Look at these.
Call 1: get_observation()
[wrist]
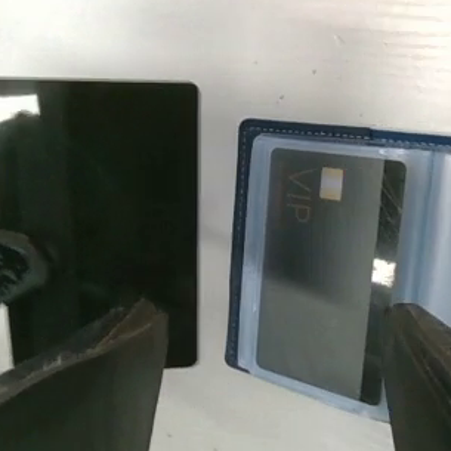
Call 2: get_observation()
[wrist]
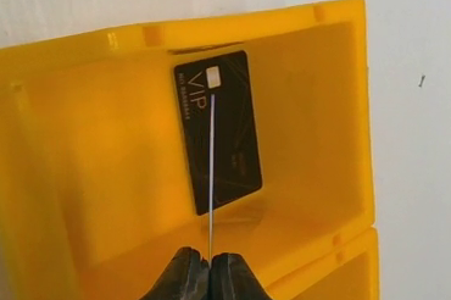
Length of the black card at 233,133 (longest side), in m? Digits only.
0.085
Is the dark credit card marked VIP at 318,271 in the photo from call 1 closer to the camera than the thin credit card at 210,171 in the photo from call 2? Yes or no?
yes
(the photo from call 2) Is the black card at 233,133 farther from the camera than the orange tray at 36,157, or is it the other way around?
black card
